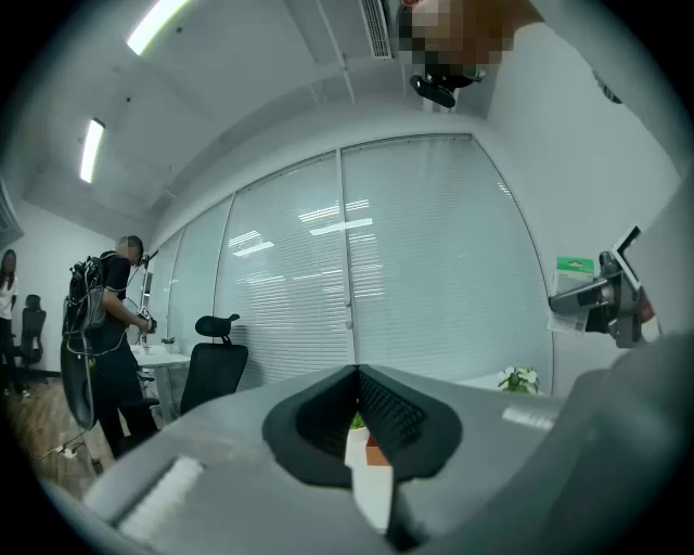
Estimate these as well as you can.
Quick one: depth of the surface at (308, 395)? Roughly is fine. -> 6 centimeters
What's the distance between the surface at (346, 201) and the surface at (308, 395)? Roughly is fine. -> 96 centimeters
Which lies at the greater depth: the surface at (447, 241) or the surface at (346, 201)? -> the surface at (346, 201)
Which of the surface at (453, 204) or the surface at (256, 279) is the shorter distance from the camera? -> the surface at (453, 204)
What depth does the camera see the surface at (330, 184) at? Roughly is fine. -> 94 centimeters
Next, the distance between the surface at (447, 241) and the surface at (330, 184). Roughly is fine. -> 75 centimeters
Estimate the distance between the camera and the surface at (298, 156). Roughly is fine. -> 104 centimeters
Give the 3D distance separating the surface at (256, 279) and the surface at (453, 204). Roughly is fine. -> 123 centimeters
